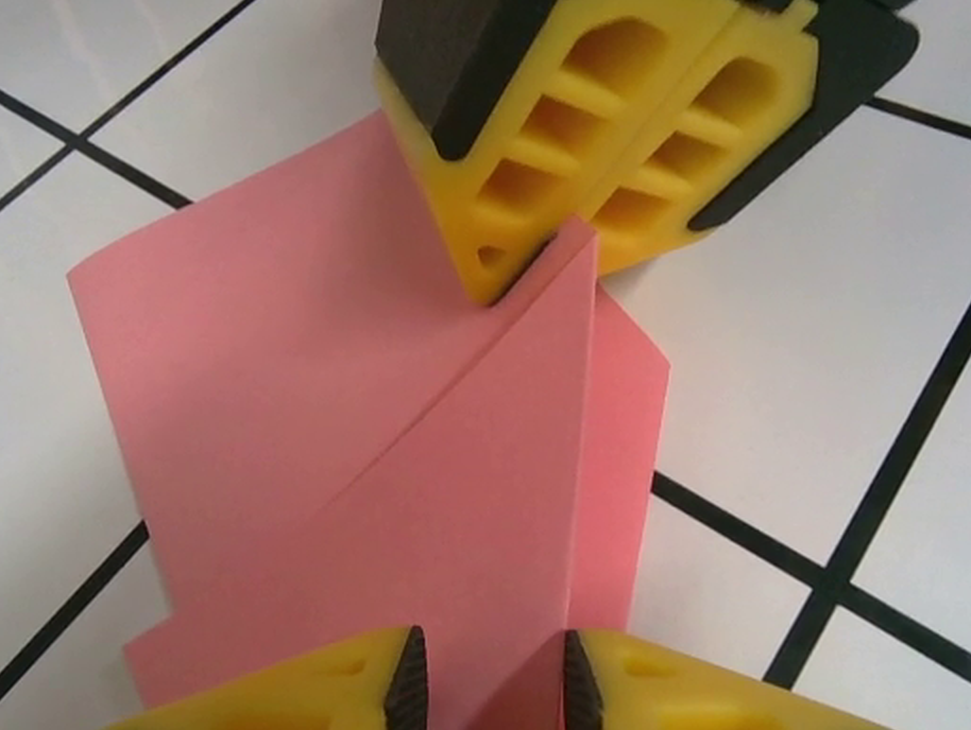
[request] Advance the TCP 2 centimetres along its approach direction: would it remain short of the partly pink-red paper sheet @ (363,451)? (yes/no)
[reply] yes
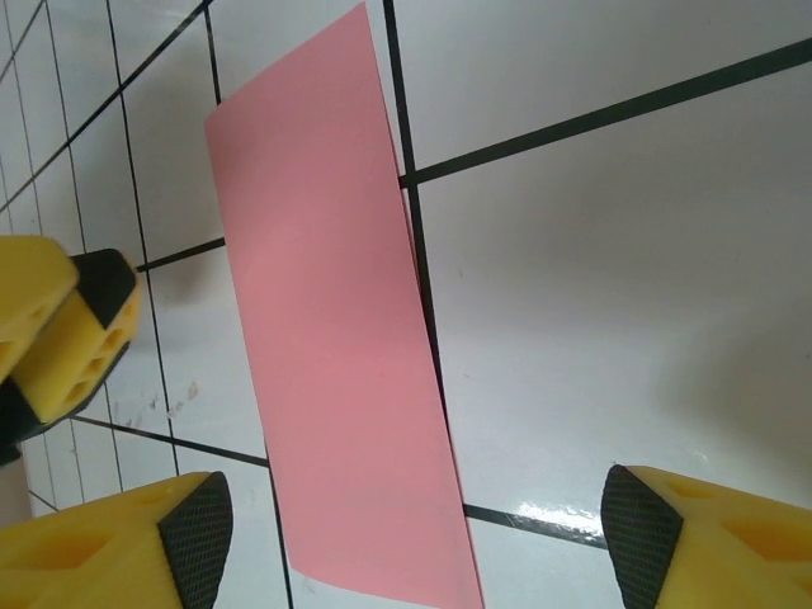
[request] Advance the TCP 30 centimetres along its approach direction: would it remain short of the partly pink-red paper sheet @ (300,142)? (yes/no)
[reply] no
